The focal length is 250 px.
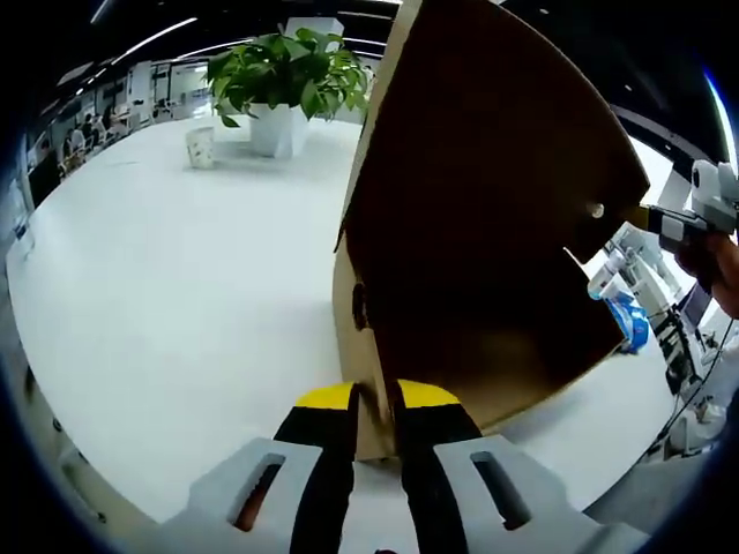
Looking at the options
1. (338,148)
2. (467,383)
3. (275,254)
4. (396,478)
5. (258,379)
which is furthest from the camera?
(338,148)

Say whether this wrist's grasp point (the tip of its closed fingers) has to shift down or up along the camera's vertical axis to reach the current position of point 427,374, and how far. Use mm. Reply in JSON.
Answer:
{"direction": "down", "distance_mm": 31}

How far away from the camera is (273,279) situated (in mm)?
234

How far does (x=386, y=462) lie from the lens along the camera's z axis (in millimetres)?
139

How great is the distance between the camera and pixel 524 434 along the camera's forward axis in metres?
0.164

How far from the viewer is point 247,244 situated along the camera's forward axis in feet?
0.858

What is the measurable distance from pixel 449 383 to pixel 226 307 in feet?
0.695

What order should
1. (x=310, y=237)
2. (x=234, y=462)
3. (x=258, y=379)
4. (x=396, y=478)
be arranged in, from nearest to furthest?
(x=234, y=462) < (x=396, y=478) < (x=258, y=379) < (x=310, y=237)

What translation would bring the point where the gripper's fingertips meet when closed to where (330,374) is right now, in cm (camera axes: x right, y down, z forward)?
(-3.5, 2.9, 5.7)

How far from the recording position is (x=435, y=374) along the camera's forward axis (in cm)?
18.8

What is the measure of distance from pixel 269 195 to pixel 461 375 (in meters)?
0.360

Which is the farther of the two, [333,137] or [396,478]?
[333,137]

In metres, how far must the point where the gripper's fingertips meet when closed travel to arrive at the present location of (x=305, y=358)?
0.086

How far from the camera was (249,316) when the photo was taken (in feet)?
0.650

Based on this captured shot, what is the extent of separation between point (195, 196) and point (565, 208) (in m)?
0.512

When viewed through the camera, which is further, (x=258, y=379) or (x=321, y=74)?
(x=321, y=74)

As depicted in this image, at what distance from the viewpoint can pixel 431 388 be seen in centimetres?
9.8

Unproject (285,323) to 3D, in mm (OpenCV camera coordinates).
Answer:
(-82, 43, 204)

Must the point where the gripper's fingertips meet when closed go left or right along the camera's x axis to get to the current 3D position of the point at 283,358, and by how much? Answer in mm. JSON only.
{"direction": "left", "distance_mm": 74}

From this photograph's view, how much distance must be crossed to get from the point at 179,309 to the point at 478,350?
11.60 inches

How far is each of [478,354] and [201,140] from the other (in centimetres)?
59.4

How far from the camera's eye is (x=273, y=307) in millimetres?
212

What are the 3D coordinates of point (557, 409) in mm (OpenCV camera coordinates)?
(199, 149, 186)

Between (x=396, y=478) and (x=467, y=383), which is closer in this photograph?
(x=396, y=478)

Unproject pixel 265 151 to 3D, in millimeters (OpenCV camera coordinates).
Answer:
(-253, -276, 453)

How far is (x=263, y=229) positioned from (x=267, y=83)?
28.9 centimetres

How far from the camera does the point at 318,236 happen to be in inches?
11.79
